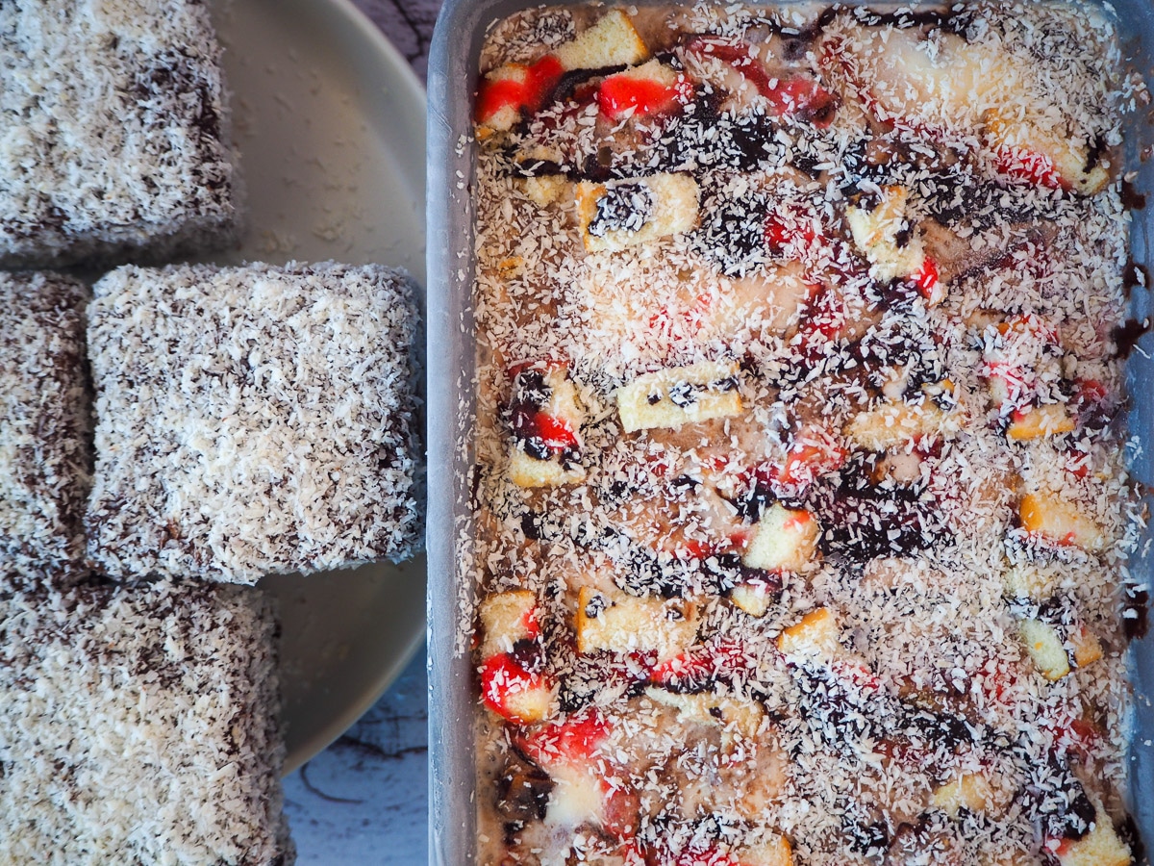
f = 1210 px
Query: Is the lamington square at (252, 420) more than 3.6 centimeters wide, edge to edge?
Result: yes
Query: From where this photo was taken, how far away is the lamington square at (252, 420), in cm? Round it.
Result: Maybe 22 centimeters.
